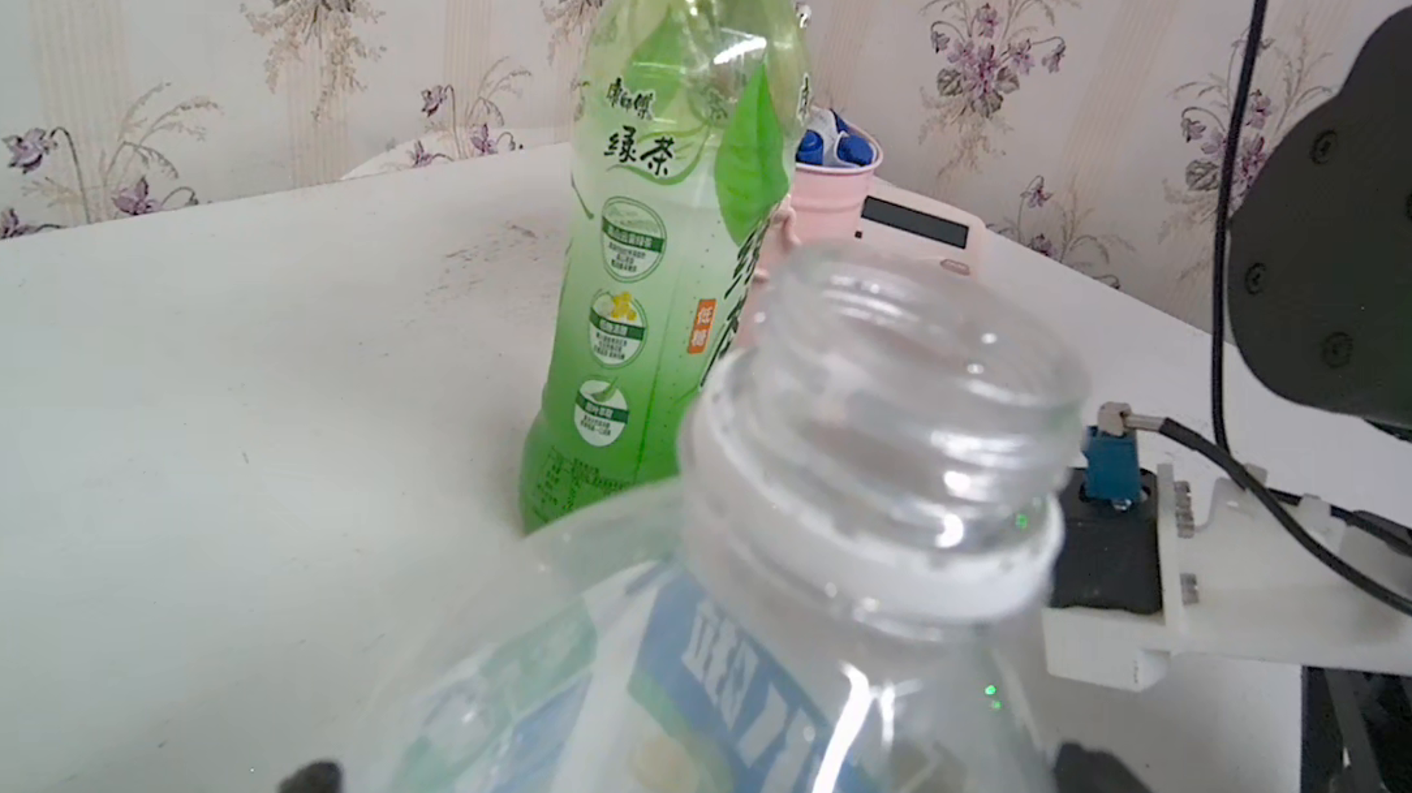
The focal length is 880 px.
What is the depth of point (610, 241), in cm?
24.9
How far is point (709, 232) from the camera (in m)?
0.243
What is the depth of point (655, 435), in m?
0.277
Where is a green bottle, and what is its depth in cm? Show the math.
Position in the image: (697, 46)
Edges: (572, 168), (772, 209)
Size in pixels = √((772 - 572)² + (209 - 168)²) = 204 px
Physical size ≈ 5.7 cm
Distance from the camera = focal length × physical size / size in pixels = 880 × 5.7 / 204 = 24.6 cm
